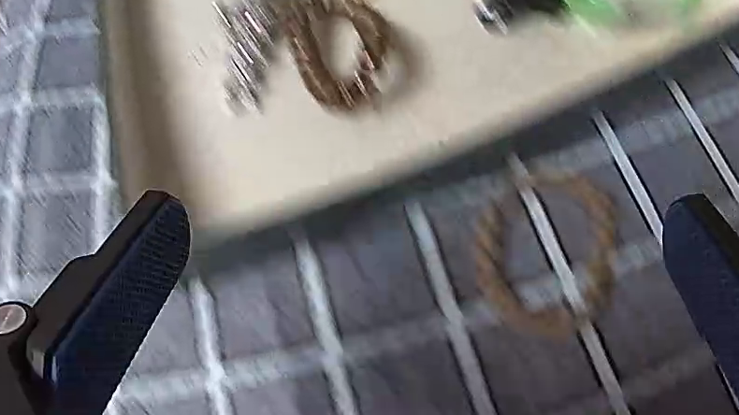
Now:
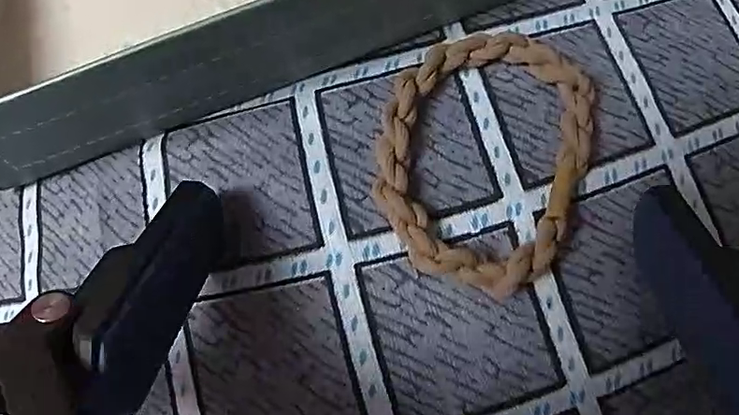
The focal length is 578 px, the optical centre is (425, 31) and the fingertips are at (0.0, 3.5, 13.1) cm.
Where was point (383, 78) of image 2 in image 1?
[473, 201]
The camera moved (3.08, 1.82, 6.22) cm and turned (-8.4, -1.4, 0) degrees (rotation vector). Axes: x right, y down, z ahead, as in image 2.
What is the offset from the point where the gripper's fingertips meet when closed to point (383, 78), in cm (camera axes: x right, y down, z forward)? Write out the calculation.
Match in image 1: (473, 201)
Lens distortion: small
With the camera's turn undone = (473, 201) rotated by (8.4, 1.4, 0) degrees = (486, 112)
Parallax in x = 486 − 383 = 103 px
Pixels from centre = 486 − 425 = 61 px
Depth = (focal length × move right − pixels from centre × move ahead) / parallax = (578 × 3.08 − 61 × 6.22) / 103 = (1780.24 − 379.42) / 103 = 1400.82 / 103 = 13.6 cm
Right of the camera = (x − centre x) × depth / focal length = (383 − 425) × 13.6 / 578 = -1.0 cm
Down from the camera = (y − centre y) × depth / focal length = (78 − 31) × 13.6 / 578 = 1.1 cm
Offset = (right, down, depth) − fingertips = (-1.0, 1.1, 13.6) − (0.0, 3.5, 13.1) = (-1.0, -2.4, 0.5) cm
Would closing now pinch that exact spot? no
